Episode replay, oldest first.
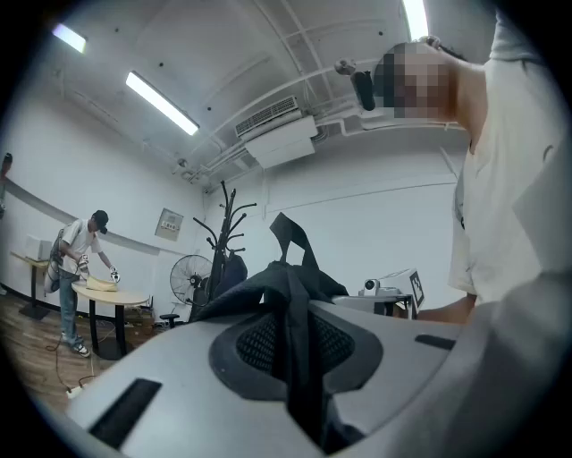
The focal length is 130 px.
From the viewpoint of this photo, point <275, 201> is 6.3 ft away.
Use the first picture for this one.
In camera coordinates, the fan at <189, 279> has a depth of 5.5 ft.
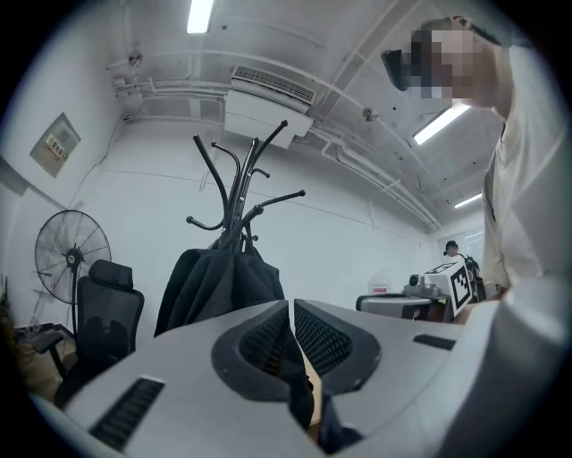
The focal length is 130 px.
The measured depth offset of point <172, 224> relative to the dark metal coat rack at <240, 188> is 2.2 ft.
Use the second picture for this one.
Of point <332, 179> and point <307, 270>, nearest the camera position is point <307, 270>.
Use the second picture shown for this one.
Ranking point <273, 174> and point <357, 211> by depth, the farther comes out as point <357, 211>.
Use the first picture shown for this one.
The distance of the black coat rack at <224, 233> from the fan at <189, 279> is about 5.4 ft.
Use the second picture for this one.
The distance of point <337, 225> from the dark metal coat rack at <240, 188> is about 5.4 ft.
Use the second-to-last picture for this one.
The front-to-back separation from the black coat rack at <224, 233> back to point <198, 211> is 6.6 ft.
